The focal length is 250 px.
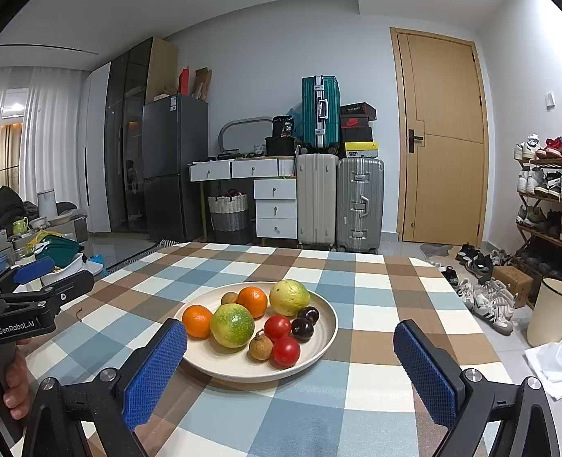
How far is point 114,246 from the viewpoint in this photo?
234.1cm

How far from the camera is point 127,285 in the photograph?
42.0 cm

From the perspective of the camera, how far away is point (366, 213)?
1.78 metres

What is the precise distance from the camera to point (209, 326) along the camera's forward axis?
0.27m

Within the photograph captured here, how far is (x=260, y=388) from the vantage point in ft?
0.66

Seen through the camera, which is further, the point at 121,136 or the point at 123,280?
the point at 121,136

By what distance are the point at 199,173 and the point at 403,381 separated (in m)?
2.17

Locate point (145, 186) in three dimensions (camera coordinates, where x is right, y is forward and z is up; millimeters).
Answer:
(-1397, 2305, 460)

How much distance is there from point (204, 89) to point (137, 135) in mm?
893

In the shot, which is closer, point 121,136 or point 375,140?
point 375,140

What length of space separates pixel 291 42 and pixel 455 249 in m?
2.60

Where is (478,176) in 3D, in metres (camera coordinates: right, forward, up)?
(1.890, 1.849, 0.559)

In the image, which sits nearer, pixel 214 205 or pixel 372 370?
pixel 372 370

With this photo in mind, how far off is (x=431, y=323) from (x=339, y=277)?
198 mm

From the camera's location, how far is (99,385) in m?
0.05

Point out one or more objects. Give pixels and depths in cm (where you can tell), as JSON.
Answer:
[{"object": "plate", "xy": [319, 353]}, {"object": "counter", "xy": [360, 399], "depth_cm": 18.1}]

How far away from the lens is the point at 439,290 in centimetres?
37.6

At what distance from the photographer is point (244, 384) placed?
8.14 inches
